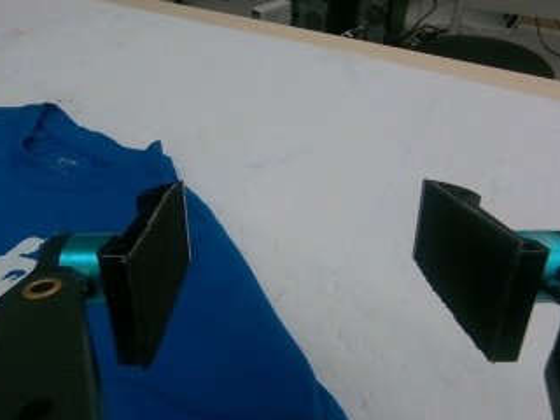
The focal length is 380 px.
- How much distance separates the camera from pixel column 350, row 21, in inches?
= 59.1
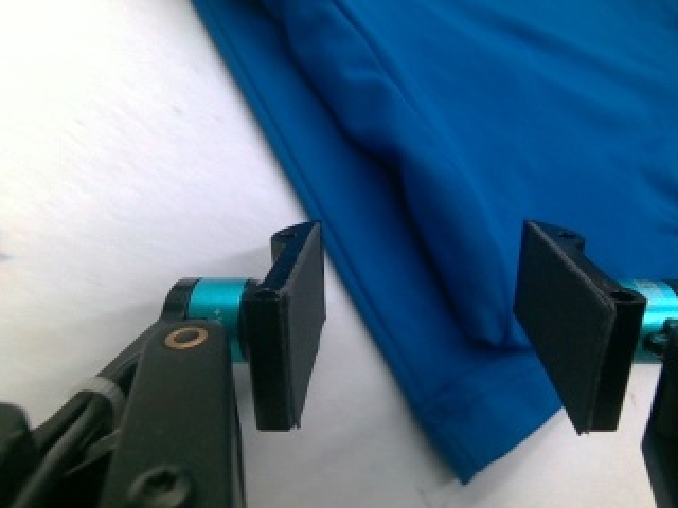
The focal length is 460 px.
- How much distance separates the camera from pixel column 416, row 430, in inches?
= 4.2
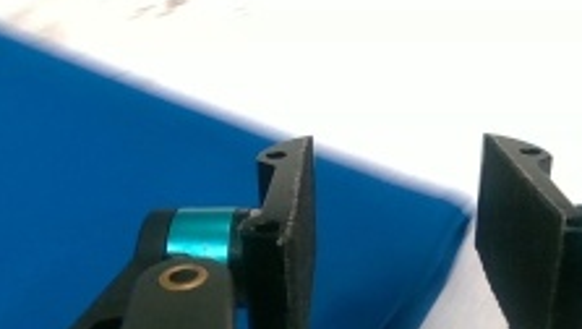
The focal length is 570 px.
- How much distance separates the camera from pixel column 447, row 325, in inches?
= 5.7
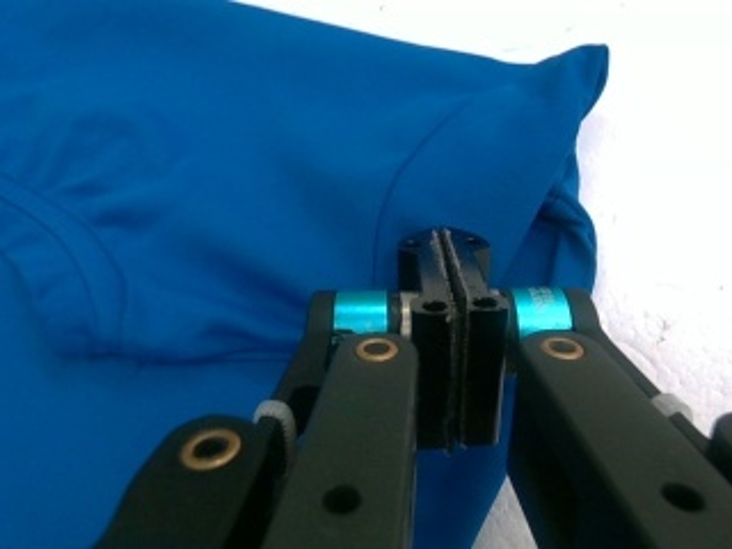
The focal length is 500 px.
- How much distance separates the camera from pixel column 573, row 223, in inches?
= 4.5
